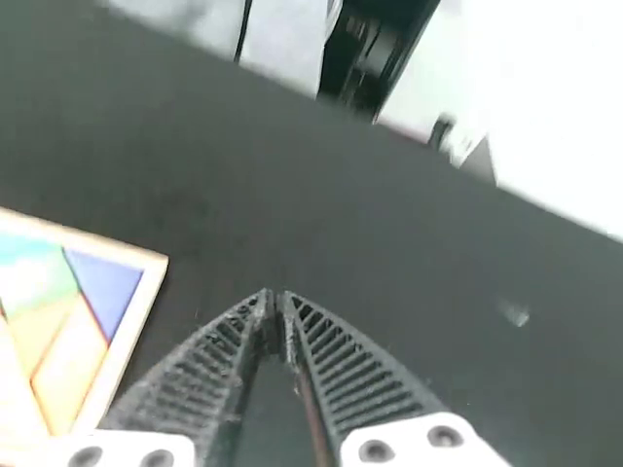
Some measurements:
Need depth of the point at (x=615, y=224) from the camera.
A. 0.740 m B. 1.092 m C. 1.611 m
B
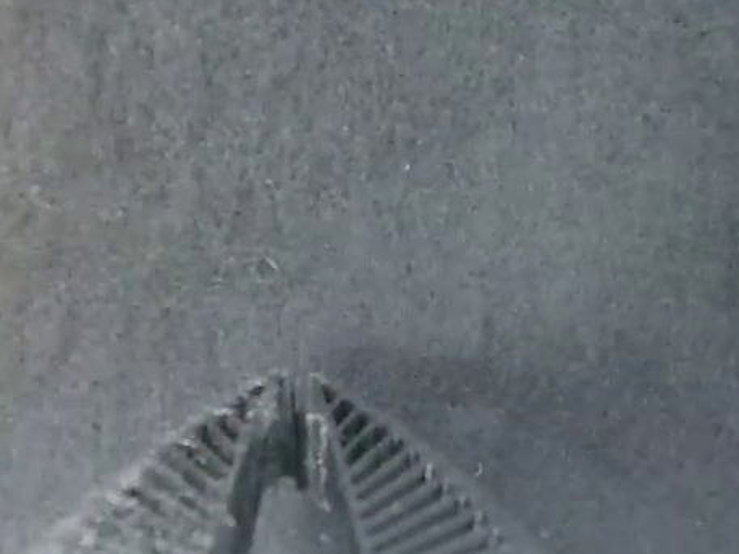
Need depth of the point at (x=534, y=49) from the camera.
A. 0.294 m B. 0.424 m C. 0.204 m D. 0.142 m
D
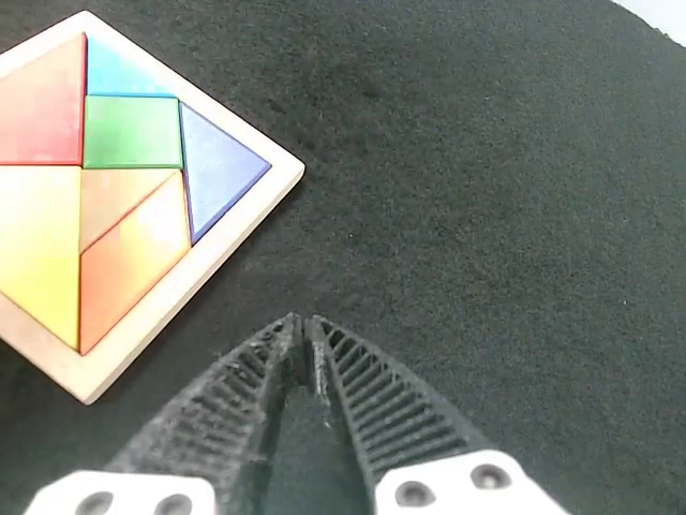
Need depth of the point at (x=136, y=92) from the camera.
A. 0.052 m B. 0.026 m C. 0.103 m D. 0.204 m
D
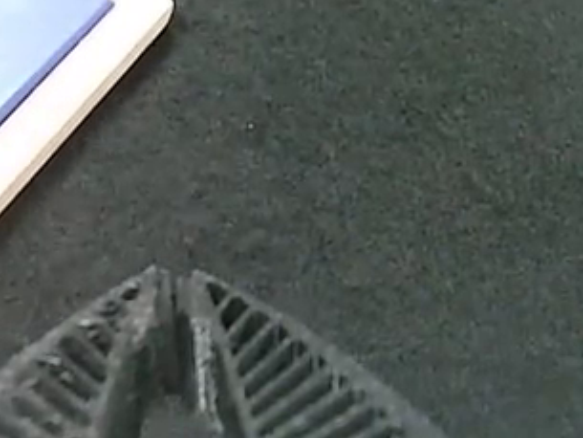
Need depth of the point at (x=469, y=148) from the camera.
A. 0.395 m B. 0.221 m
B
